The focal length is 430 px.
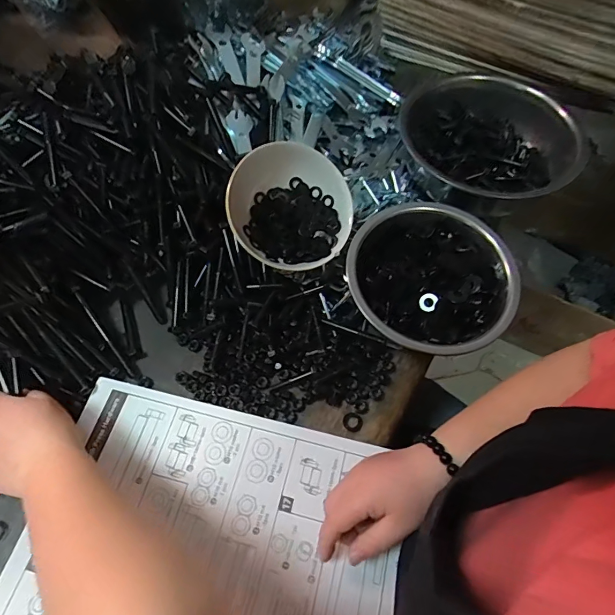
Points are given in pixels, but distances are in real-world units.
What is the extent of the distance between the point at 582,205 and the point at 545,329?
340mm

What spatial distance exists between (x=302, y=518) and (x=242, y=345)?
7.15 inches

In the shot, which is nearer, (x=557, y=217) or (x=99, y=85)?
(x=99, y=85)

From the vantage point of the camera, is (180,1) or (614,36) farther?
(180,1)

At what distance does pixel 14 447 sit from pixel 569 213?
4.280 feet

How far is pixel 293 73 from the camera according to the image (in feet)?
1.984

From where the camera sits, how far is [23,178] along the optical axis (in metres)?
0.445

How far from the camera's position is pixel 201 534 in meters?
0.380

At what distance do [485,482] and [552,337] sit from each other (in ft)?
3.480

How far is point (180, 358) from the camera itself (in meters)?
0.470

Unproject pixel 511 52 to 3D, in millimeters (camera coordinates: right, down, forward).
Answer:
(305, -380, 637)

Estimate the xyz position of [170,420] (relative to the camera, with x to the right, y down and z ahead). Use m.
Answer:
(-0.138, 0.113, 0.429)

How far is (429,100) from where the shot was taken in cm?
59.0

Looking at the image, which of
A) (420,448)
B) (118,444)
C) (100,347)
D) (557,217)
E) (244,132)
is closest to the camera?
(420,448)

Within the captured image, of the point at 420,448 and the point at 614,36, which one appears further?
the point at 614,36

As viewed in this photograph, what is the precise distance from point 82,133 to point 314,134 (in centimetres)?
29.8

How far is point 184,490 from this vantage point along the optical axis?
397 mm

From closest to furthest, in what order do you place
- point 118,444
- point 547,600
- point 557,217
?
point 547,600 → point 118,444 → point 557,217

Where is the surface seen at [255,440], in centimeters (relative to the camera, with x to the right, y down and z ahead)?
(-5.1, 13.0, 41.8)

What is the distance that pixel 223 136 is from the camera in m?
0.521

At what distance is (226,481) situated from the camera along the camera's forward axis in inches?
15.78

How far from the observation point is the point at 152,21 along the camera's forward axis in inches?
24.54

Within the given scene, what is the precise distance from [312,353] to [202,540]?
0.205 meters
